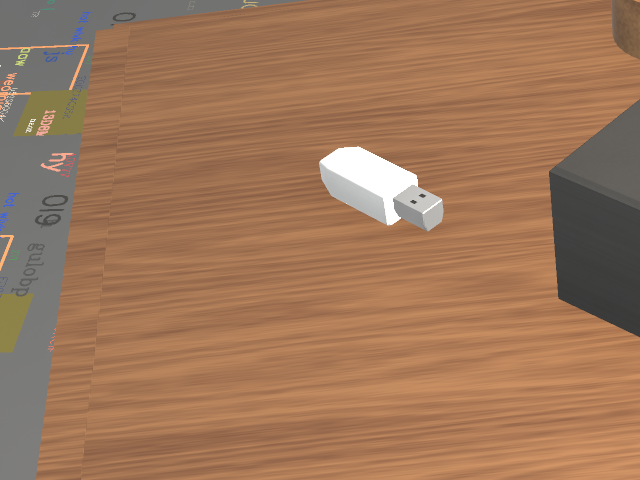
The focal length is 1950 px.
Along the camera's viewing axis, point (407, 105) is 60 cm out.
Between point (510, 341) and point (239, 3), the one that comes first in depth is point (510, 341).
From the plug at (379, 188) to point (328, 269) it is 3 cm.
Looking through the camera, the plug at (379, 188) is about 55 cm away.
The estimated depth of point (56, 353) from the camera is 53 cm.
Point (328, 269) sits 54 cm from the camera.
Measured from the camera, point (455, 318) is 52 cm away.
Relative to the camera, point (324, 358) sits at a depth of 51 cm.
